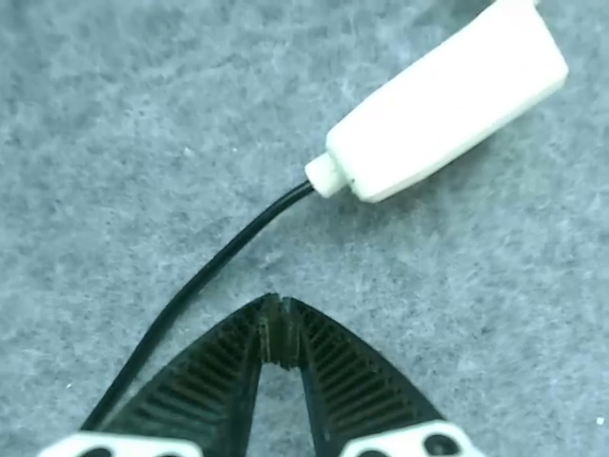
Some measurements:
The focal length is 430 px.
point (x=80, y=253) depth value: 0.125 m
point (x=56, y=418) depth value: 0.136 m
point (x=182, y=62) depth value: 0.114 m
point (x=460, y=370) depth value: 0.128 m
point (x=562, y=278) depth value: 0.121 m
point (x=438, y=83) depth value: 0.089 m
